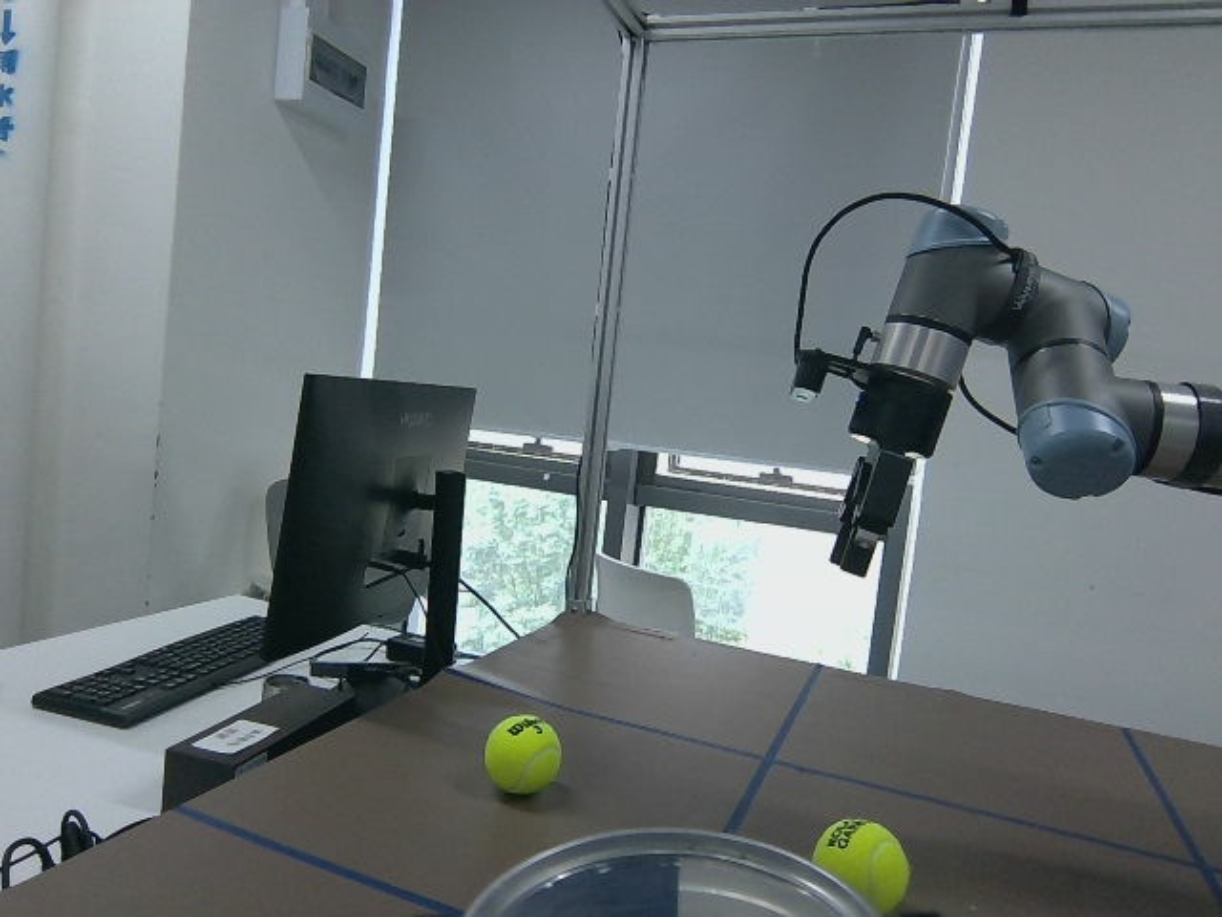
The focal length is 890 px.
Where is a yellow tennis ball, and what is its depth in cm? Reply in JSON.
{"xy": [524, 744], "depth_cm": 76.7}
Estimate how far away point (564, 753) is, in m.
0.877
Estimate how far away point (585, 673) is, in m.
1.127
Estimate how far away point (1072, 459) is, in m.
0.670
